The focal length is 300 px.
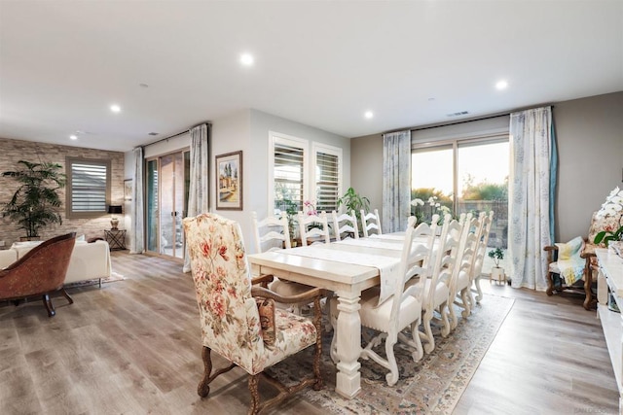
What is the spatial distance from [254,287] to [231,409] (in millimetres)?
773

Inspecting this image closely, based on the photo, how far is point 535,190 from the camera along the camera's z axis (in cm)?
422

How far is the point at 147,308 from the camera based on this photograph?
3430 millimetres

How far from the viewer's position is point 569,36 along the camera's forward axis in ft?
8.24

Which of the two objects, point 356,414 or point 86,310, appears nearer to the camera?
point 356,414

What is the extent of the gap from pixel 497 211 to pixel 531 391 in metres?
3.50

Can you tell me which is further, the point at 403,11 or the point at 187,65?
the point at 187,65

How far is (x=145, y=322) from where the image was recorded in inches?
120

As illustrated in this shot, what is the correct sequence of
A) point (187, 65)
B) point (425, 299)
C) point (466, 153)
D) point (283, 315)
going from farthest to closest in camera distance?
point (466, 153) > point (187, 65) > point (425, 299) > point (283, 315)

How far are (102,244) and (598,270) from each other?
6288 mm

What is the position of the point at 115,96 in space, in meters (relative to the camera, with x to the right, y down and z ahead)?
(-2.58, -1.46, 3.90)

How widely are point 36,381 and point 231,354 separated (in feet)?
5.01

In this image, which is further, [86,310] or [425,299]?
[86,310]

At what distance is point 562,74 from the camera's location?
3250mm

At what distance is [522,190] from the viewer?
4.36 meters

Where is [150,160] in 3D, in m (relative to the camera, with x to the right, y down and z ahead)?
(-3.79, -1.10, 6.98)

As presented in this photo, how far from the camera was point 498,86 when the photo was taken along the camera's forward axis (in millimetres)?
3557

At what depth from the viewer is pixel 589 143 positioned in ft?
13.1

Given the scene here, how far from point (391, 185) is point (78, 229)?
7.55 meters

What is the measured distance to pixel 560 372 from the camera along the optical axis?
82.3 inches

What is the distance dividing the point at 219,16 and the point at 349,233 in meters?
4.29

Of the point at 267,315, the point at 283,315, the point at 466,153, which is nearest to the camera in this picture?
the point at 267,315

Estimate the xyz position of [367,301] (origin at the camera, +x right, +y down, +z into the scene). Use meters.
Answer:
(0.40, 0.67, 2.12)
